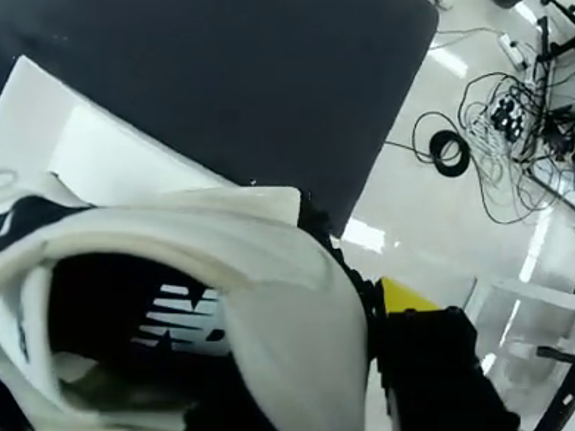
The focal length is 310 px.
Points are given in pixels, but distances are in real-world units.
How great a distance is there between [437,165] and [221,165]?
3.456 ft

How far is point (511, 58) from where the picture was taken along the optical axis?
111.4cm

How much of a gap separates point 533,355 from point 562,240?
0.712m

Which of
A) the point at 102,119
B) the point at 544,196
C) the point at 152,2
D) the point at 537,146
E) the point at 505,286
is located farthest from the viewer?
the point at 544,196

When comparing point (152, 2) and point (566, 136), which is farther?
point (566, 136)

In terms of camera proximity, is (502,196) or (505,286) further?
(502,196)

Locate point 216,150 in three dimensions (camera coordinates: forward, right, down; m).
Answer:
(0.357, -0.085, -0.074)

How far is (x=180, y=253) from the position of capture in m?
0.085

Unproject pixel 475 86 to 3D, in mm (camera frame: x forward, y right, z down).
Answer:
(1130, 846, -581)

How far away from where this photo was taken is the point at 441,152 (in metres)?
1.140

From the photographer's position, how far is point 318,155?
0.363 m

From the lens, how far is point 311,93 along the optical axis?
35.8cm

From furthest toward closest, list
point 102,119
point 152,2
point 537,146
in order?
point 537,146 → point 152,2 → point 102,119

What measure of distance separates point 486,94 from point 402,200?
2.214 ft

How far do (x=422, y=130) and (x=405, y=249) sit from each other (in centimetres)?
49.3

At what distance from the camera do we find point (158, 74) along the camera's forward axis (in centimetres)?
34.6

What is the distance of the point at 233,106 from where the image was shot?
1.163ft

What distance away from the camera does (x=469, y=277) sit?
118.8cm

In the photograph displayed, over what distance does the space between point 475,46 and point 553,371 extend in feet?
6.892

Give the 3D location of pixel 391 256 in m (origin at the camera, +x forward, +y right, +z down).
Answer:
(1.160, 0.401, 0.169)

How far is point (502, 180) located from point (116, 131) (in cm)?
145.9

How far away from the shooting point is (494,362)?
48.16 inches

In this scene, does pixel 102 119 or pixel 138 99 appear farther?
pixel 138 99
